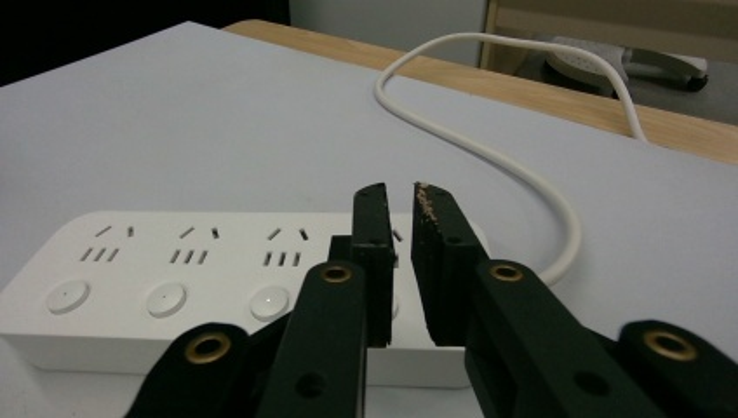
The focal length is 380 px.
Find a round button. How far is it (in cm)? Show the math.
Location: (270, 300)
Endpoints: (251, 303), (288, 303)
Span in pixels = 288 - 251 = 37 px
Real span ≈ 1.4 cm
Distance from the camera = focal length * real span / span in pixels = 380 * 1.4 / 37 = 14.4 cm
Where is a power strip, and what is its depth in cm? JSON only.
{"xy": [134, 276], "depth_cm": 15.7}
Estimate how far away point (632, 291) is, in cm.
17.7
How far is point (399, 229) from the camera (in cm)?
17.0
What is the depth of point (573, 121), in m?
0.314
